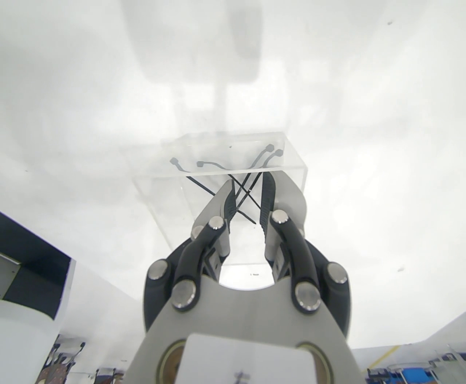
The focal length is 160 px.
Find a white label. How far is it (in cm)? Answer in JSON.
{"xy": [211, 359], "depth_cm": 4.3}
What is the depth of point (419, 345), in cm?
248.6
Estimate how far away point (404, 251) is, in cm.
20.7
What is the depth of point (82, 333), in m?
2.227
